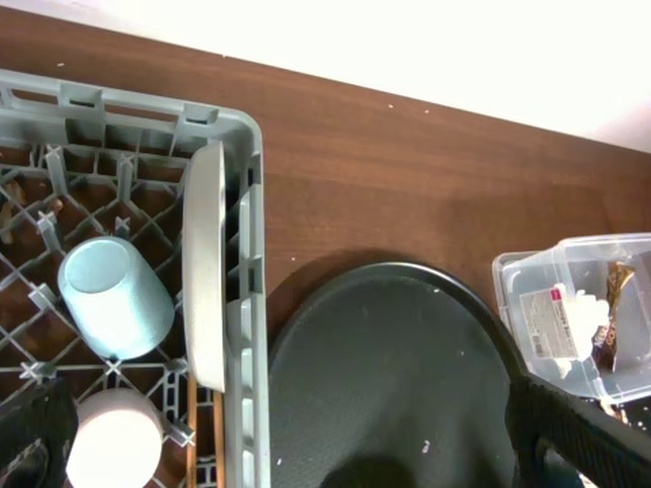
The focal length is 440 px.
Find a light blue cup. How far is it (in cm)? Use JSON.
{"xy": [113, 292], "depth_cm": 29.9}
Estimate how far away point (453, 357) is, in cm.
52.8
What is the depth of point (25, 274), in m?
0.376
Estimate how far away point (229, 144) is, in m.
0.420
